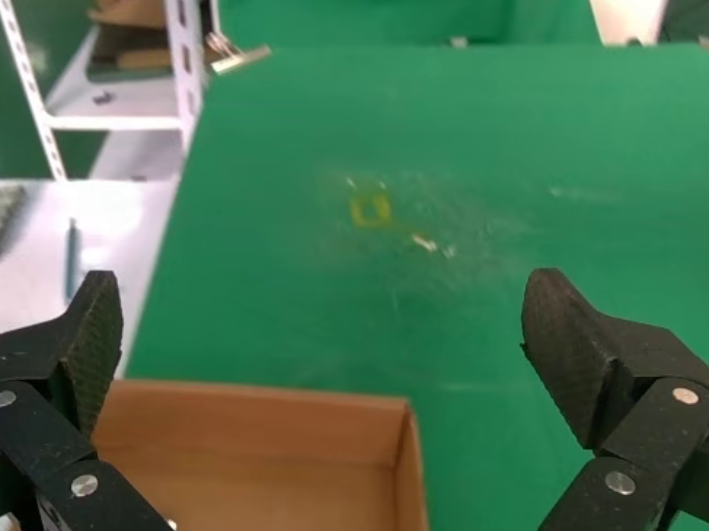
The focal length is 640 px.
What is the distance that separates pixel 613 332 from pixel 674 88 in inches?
25.49

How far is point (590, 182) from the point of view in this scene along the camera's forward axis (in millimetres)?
560

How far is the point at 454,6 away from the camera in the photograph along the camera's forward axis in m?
1.248

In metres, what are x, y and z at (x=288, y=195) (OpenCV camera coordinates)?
(-0.056, -0.059, 0.527)

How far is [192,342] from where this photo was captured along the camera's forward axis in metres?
0.411

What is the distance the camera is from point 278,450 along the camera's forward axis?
35.8cm

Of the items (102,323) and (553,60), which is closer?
(102,323)

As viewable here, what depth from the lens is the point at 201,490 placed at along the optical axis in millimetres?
345

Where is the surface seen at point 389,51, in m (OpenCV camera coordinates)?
(0.038, -0.243, 0.722)

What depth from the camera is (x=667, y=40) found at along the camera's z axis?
2.798 metres

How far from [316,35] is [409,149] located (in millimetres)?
763

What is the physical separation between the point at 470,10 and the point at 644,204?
0.846 m

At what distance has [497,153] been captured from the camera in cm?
58.5

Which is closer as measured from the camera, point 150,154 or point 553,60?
point 553,60

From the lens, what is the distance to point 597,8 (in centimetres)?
180.0

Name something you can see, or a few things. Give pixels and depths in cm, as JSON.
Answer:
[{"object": "box", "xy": [242, 453], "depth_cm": 36.0}]

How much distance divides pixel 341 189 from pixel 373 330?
0.506ft

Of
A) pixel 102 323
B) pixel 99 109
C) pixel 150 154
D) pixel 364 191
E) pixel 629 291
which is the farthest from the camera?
pixel 150 154
